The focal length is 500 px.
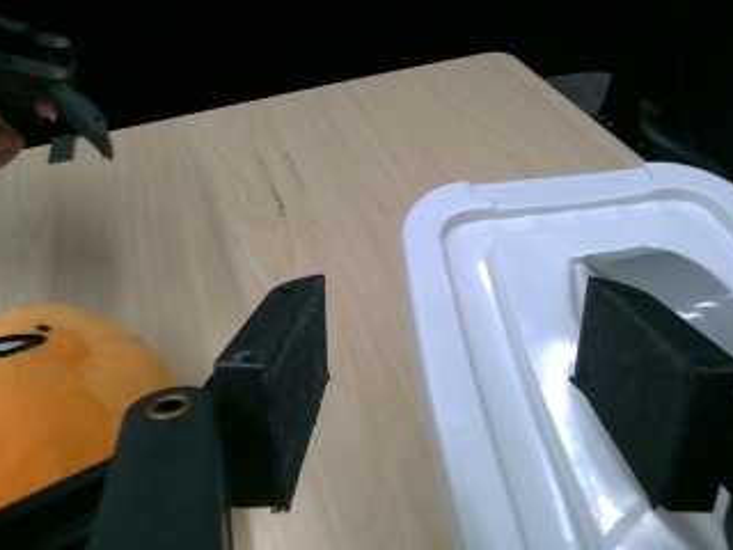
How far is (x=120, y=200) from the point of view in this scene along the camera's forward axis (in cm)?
45.8

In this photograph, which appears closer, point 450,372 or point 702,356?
point 702,356

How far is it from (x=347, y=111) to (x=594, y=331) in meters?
0.49

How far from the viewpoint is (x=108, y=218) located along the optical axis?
0.44 meters

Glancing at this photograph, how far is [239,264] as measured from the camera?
39.7 cm

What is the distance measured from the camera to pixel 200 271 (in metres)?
0.40

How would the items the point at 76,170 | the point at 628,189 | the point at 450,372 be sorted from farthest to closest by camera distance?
the point at 76,170 → the point at 628,189 → the point at 450,372

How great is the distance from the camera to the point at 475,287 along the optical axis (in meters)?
0.20

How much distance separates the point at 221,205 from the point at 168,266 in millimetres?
78

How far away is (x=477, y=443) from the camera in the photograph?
0.15m

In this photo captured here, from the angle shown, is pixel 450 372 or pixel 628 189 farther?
pixel 628 189

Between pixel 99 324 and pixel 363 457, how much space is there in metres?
0.16

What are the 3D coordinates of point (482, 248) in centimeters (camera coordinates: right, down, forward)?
(5.1, -1.2, 21.6)

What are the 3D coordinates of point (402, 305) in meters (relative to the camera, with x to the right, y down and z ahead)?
(0.026, 0.022, 0.361)

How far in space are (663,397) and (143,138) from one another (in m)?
0.55

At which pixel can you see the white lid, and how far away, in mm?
(560, 344), 177 mm

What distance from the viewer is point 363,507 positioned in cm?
27.0

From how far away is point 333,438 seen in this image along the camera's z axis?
0.976ft
